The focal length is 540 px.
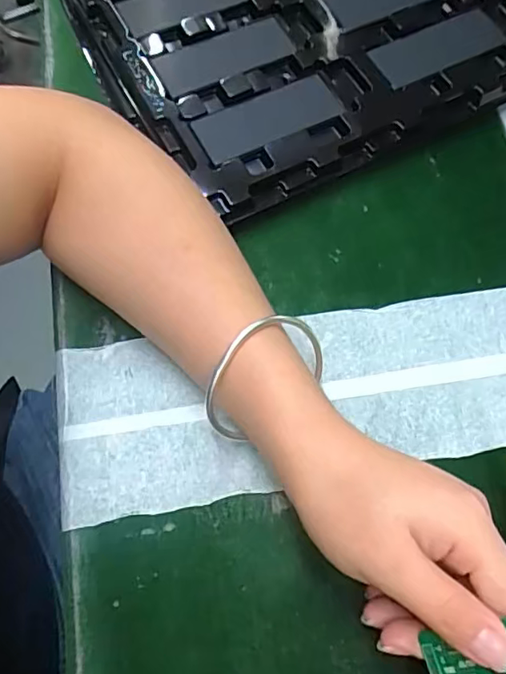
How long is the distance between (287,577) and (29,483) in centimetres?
29.3

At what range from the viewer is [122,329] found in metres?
0.304

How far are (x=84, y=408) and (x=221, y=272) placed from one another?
105 millimetres

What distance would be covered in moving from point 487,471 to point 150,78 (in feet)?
0.996

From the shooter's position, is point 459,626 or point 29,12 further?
point 29,12

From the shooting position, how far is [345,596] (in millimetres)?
257

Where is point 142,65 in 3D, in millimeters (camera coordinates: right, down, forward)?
(-70, -172, 339)

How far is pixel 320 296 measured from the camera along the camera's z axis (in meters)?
0.314

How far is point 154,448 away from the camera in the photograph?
28.2 cm

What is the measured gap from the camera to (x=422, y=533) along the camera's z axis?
0.671ft

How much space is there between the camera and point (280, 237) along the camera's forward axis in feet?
1.056

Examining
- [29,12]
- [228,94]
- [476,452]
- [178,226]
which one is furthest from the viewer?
[29,12]

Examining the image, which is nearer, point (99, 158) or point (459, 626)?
point (459, 626)

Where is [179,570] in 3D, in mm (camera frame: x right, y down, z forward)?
(-35, 111, 263)

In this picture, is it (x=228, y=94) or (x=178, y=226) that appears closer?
(x=178, y=226)

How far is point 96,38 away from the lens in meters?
0.360

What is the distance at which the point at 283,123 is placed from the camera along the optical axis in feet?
1.085

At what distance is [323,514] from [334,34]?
0.294 metres

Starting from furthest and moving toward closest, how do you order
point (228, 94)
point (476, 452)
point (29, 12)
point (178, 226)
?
point (29, 12), point (228, 94), point (476, 452), point (178, 226)

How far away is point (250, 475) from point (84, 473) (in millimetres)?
83

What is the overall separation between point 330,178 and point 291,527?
0.200 meters

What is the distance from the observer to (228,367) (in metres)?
0.246

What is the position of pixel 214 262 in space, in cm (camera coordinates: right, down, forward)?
(-1.8, -3.6, 25.6)
